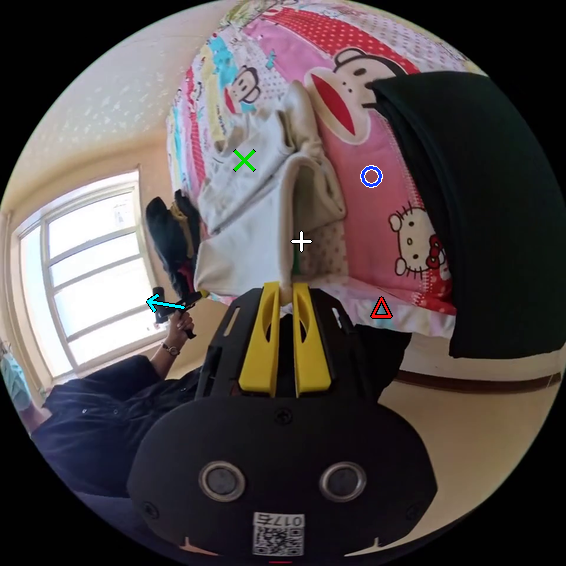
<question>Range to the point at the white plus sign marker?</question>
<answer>0.258 meters</answer>
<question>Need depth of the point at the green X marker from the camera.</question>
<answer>0.263 meters</answer>
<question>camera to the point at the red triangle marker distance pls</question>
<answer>0.194 meters</answer>
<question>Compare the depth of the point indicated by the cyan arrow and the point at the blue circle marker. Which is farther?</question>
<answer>the point indicated by the cyan arrow</answer>
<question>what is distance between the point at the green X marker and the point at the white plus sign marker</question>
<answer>0.203 meters</answer>
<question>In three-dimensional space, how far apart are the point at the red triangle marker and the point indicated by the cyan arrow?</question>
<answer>1.699 meters</answer>
